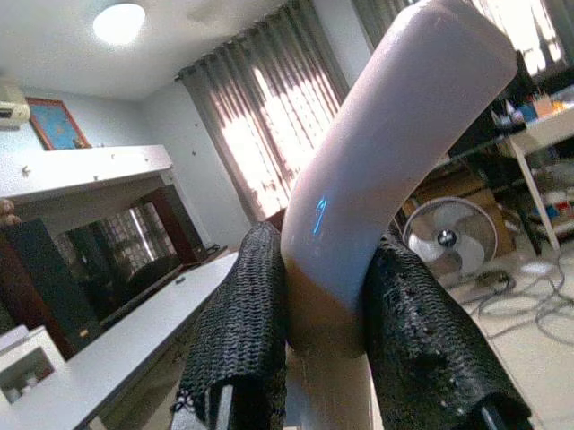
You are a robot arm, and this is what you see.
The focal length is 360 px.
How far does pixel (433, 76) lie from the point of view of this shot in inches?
2.5 inches from the camera.
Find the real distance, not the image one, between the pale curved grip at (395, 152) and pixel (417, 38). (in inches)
Straight line: 0.8 inches.
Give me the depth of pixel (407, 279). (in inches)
Close to 2.6 inches.
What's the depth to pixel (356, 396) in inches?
Its depth is about 3.5 inches.
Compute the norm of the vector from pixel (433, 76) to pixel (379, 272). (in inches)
It comes to 1.5 inches.
